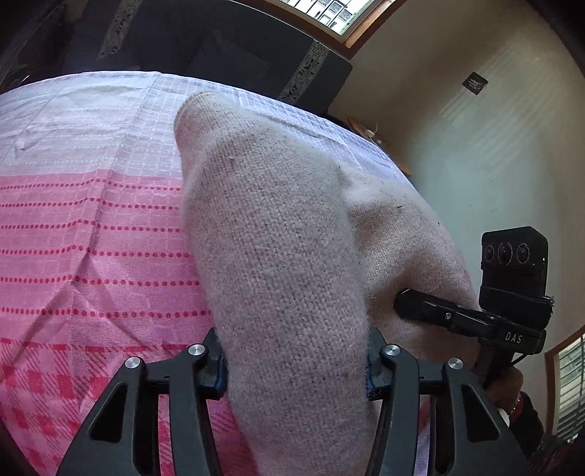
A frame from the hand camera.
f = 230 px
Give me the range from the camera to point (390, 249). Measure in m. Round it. around 0.13 meters
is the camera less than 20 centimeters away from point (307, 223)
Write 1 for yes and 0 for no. 1
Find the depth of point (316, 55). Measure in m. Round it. around 0.86 meters
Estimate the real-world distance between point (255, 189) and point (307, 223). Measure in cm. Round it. around 3 centimeters
